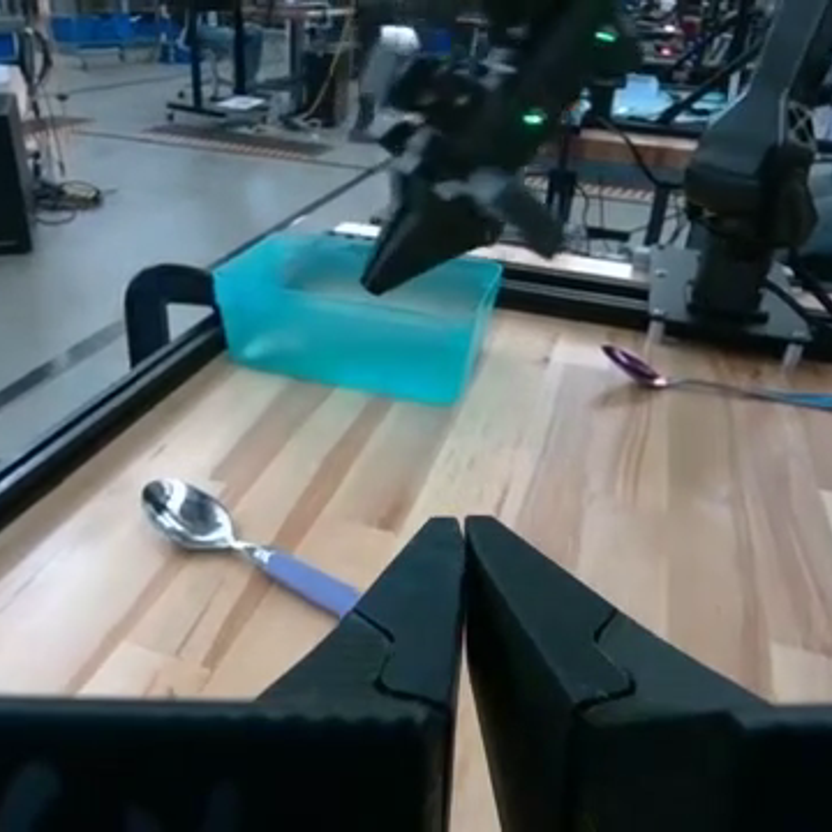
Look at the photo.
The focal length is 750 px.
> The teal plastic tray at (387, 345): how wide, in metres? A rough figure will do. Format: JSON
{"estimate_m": 0.19}
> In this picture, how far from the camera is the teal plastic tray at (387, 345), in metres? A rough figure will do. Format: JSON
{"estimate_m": 0.50}
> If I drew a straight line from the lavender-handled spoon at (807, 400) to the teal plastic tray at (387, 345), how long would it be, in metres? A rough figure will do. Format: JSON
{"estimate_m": 0.31}
